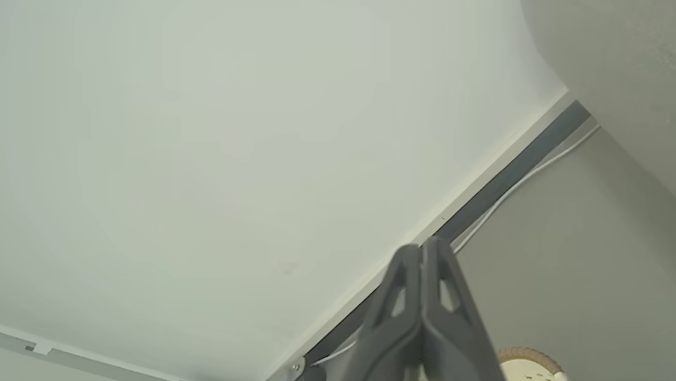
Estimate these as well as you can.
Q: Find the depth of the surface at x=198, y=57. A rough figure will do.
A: 67 cm
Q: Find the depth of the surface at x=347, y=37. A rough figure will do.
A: 66 cm
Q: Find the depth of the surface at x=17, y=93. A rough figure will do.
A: 69 cm
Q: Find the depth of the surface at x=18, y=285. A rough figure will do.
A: 88 cm
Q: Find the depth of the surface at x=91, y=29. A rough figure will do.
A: 65 cm
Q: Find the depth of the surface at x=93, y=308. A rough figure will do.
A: 92 cm
